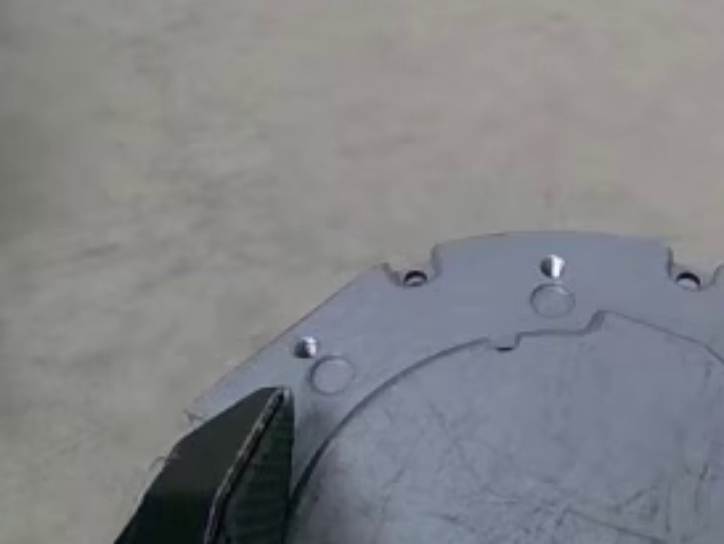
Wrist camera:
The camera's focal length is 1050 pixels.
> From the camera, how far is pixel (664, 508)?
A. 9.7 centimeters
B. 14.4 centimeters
A. 9.7 centimeters
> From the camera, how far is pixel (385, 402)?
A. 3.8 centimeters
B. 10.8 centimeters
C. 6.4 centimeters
B. 10.8 centimeters
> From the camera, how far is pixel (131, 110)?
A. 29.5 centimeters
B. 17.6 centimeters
B. 17.6 centimeters
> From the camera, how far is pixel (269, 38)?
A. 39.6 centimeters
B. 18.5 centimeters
B. 18.5 centimeters
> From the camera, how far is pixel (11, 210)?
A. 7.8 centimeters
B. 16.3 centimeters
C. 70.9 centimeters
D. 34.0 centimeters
B. 16.3 centimeters
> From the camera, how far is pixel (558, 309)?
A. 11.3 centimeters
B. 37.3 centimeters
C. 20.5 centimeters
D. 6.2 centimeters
A. 11.3 centimeters
